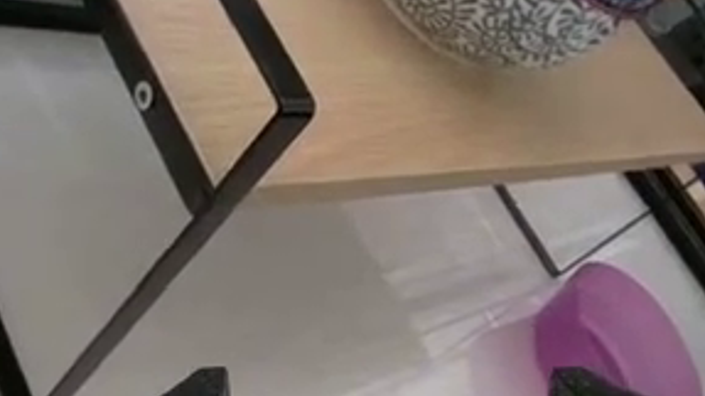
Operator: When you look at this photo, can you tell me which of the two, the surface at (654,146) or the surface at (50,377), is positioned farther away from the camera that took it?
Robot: The surface at (654,146)
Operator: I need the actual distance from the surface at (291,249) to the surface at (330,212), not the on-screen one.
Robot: 5.1 cm
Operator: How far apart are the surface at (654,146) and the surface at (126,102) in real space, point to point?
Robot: 27.4 cm
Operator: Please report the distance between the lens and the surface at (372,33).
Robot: 28.9 cm
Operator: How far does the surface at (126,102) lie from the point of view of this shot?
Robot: 41.2 cm
